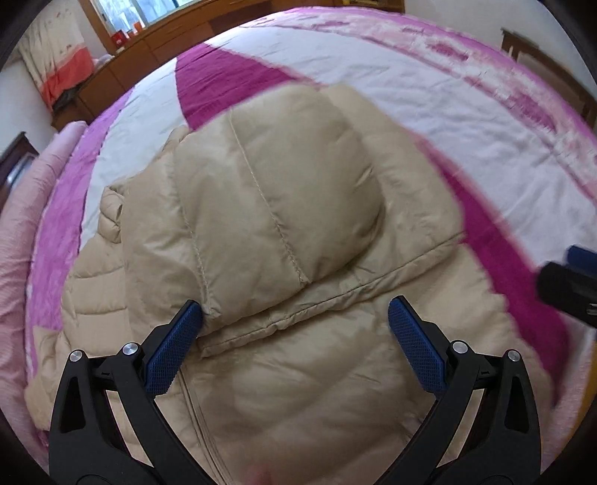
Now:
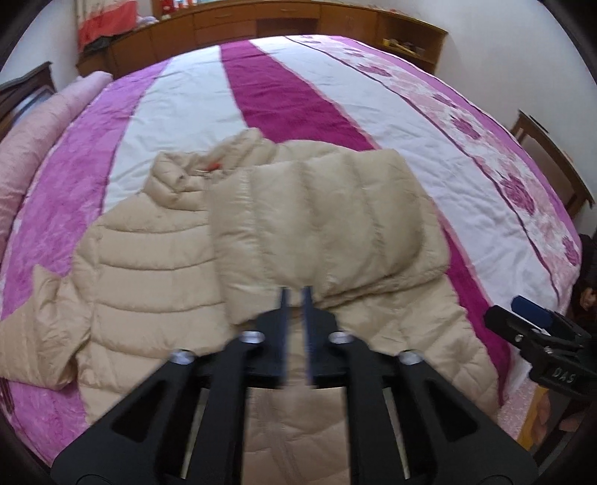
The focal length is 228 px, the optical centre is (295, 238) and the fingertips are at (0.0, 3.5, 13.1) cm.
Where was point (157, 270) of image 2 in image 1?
[114, 311]
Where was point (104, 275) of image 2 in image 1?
[80, 324]
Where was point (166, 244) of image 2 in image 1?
[117, 282]
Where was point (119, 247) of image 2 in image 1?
[85, 294]
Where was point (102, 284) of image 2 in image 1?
[80, 333]
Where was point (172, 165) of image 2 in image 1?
[114, 196]
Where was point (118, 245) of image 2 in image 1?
[84, 292]
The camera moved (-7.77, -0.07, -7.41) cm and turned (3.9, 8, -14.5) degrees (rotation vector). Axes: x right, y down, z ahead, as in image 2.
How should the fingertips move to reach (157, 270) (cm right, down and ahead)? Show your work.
Same point in image 1: (114, 311)
Lens distortion: too large to triangulate
Depth ≈ 21.2 cm
Right of the camera ≈ -15.0 cm
Down from the camera ≈ 3.5 cm
From the fingertips = (right, down, depth) − fingertips = (-15.0, 3.5, 21.2) − (0.0, 3.5, 13.1) = (-15.0, 0.0, 8.1) cm
Is that point where the fingertips would close? no
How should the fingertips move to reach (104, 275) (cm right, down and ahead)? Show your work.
Same point in image 1: (80, 324)
Lens distortion: too large to triangulate
Depth ≈ 19.5 cm
Right of the camera ≈ -22.5 cm
Down from the camera ≈ 4.5 cm
From the fingertips = (right, down, depth) − fingertips = (-22.5, 4.5, 19.5) − (0.0, 3.5, 13.1) = (-22.5, 1.0, 6.4) cm
Is that point where the fingertips would close? no
